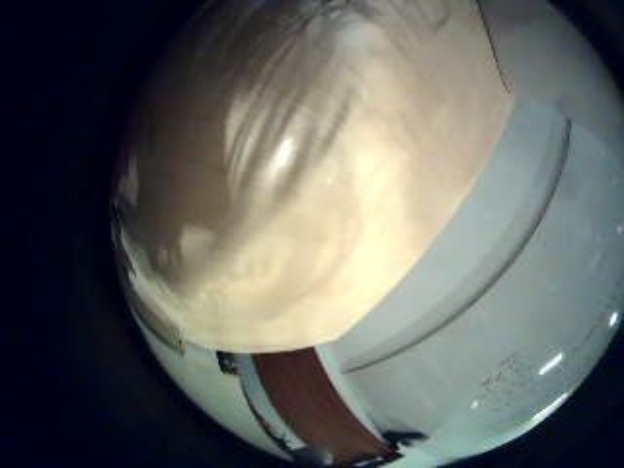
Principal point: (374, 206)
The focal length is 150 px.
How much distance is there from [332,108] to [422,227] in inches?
5.13

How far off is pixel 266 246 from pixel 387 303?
81.9 centimetres

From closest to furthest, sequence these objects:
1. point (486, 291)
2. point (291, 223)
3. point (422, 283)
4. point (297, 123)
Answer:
1. point (297, 123)
2. point (291, 223)
3. point (486, 291)
4. point (422, 283)

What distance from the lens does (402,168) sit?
0.088 m

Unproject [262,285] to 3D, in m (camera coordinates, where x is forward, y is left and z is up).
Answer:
(0.078, 0.079, -0.056)

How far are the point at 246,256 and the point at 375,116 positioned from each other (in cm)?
10.0

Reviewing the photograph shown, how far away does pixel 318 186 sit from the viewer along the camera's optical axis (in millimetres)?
66

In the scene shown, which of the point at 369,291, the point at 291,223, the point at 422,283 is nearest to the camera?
the point at 291,223

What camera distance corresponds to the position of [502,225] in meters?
0.435

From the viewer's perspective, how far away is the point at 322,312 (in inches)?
5.69

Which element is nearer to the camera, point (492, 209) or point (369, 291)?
point (369, 291)

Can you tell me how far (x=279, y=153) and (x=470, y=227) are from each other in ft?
2.088

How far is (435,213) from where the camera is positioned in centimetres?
14.5

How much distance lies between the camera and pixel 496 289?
0.394 m

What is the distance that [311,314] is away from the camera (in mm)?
134

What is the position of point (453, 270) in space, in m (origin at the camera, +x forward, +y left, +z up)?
(0.529, -0.325, -0.264)

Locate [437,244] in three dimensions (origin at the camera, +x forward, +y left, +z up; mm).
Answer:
(594, -274, -168)

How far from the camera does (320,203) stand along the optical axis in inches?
2.83

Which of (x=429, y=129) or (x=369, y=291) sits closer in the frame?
(x=429, y=129)

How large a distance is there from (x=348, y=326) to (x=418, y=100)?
353 millimetres

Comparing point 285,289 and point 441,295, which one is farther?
point 441,295

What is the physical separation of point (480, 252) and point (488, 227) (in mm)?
102

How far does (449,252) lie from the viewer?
0.555 m
